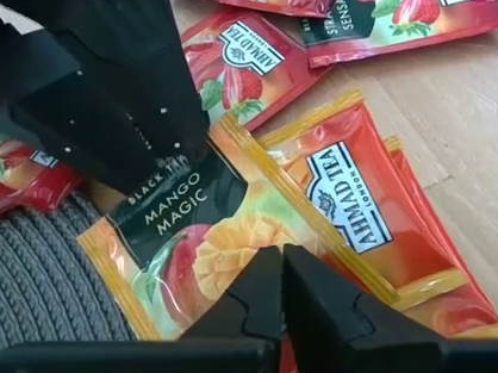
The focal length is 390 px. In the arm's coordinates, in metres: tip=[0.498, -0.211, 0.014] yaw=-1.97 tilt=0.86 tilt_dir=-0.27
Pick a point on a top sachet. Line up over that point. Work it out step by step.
Top sachet: pixel (203, 227)
Spot straight below the gripper: (281, 269)
Gap right in the image ≈ -0.023 m
Gap up in the image ≈ 0.011 m
Image right, in the arm's axes = (cos(yaw), sin(yaw)) = (cos(-1.97), sin(-1.97)) = (-0.389, -0.921)
Image up, in the arm's axes = (-sin(yaw), cos(yaw)) = (0.921, -0.389)
Move = gap right × image right + gap up × image up = -0.023 × (-0.389, -0.921) + 0.011 × (0.921, -0.389) = (0.019, 0.017) m
Target = tip + move = (0.498, -0.211) + (0.019, 0.017) = (0.517, -0.194) m
Distance to move = √(0.019² + 0.017²) = 0.025 m
Lined up to begin with (within 0.02 m)? 0.025 ≥ 0.02, so no
